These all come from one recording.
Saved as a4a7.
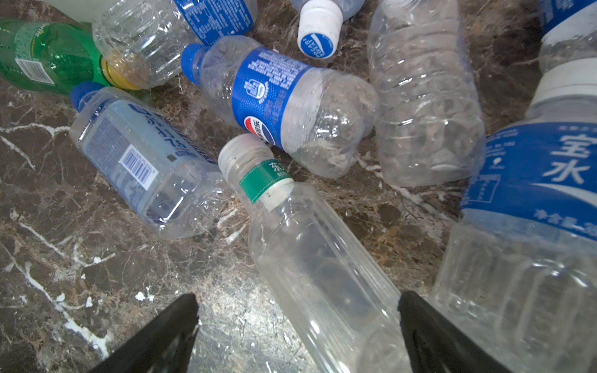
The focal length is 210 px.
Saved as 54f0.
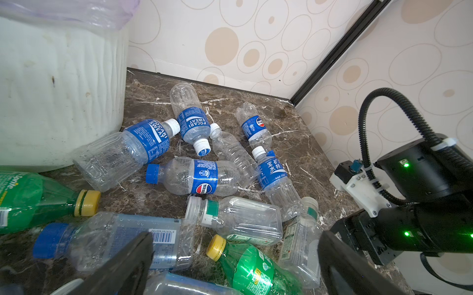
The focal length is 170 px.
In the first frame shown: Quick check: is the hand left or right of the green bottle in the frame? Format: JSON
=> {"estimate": "right"}
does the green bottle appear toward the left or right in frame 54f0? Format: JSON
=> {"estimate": "left"}
